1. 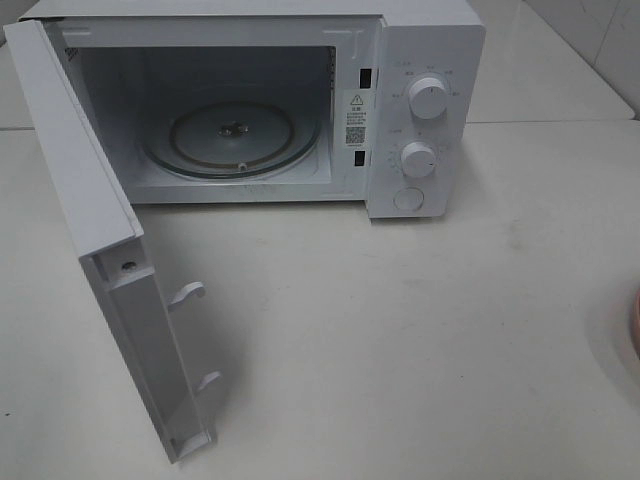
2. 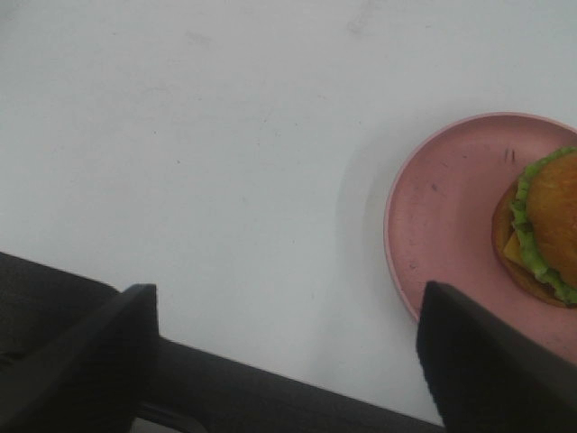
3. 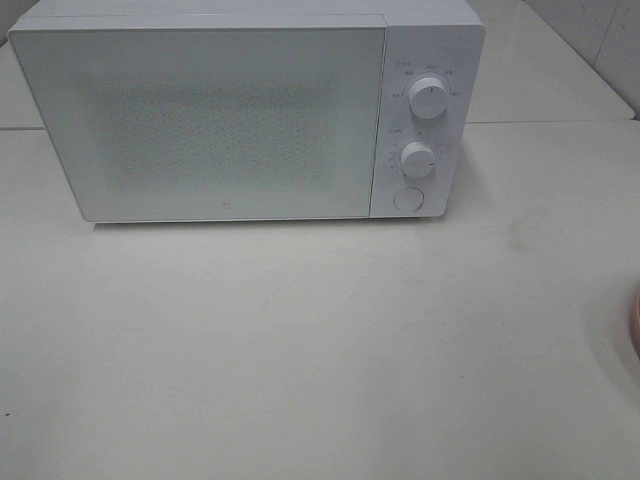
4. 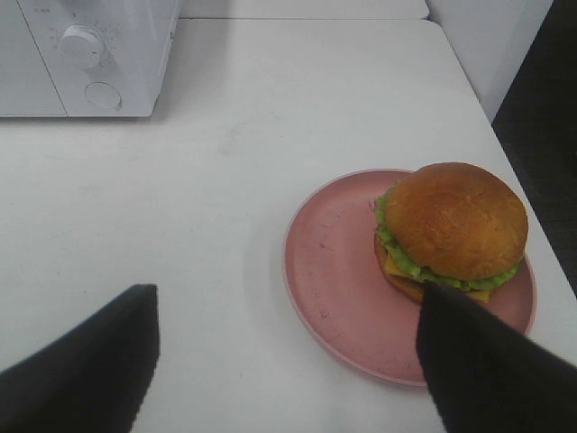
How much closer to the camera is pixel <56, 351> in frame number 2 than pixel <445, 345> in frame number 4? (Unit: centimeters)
2.1
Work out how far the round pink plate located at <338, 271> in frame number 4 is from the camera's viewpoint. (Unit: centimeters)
38.5
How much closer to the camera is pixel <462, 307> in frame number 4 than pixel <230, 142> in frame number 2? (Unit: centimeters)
26.8
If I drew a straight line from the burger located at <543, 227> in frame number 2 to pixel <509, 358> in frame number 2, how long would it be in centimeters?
22.6
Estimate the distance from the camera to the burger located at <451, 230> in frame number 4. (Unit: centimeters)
31.0
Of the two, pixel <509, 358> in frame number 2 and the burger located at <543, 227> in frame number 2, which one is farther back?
burger located at <543, 227> in frame number 2
